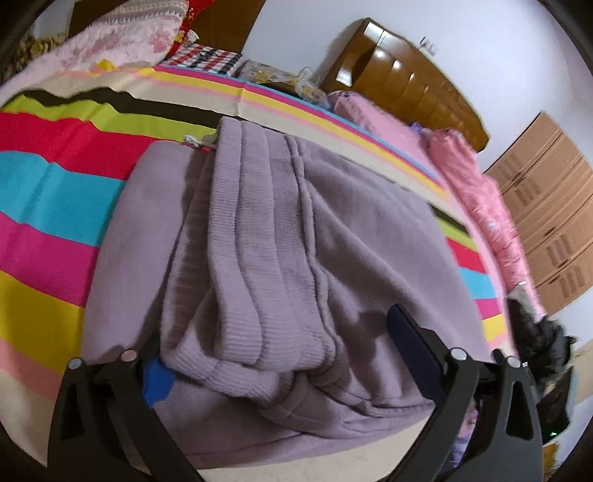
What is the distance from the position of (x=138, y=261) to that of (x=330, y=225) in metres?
0.103

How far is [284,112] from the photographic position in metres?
0.344

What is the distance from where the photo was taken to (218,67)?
838mm

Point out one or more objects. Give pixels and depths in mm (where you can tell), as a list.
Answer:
- striped bed cover (48, 193)
- mauve pants (282, 260): 109 mm
- wardrobe (549, 223)

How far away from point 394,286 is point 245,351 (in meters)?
0.085

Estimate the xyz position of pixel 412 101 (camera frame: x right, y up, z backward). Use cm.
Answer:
(89.0, 108.0, -131.9)

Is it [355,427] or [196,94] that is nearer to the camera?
[355,427]

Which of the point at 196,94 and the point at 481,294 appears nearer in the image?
the point at 196,94

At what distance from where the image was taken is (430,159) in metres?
1.172

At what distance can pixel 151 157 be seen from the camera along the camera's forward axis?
0.127 meters

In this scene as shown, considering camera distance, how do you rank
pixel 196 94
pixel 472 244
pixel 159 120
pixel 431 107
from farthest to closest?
pixel 431 107
pixel 472 244
pixel 196 94
pixel 159 120

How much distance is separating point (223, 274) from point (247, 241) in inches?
0.85

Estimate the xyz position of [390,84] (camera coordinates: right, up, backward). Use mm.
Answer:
(671, 1120, -1216)

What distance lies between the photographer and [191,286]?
9.4cm

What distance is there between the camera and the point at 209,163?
132mm

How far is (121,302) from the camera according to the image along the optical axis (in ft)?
0.272

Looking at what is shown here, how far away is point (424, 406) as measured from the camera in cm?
9.2

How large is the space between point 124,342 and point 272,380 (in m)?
0.070
